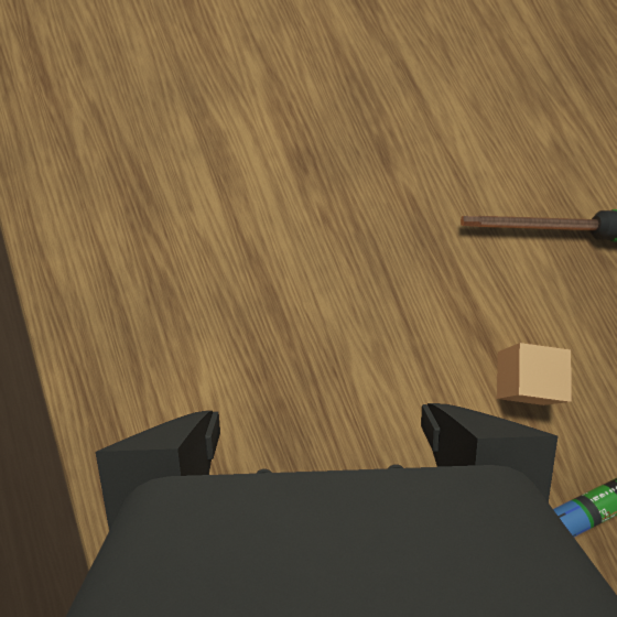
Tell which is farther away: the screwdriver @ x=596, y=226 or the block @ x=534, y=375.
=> the screwdriver
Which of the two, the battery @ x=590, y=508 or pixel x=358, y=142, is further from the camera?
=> pixel x=358, y=142
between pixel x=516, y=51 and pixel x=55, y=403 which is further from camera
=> pixel x=516, y=51
